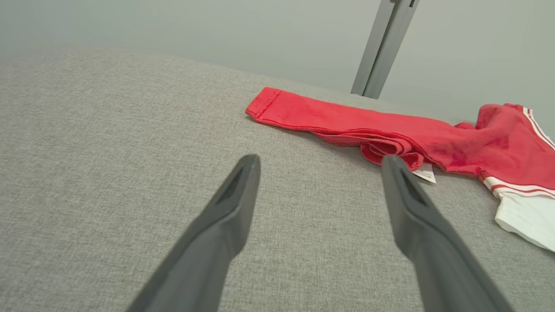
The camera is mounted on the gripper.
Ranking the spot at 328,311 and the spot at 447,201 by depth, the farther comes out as the spot at 447,201.
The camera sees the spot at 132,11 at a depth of 26in.
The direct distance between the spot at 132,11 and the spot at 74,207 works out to 23in.
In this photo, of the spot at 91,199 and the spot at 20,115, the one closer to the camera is the spot at 91,199.
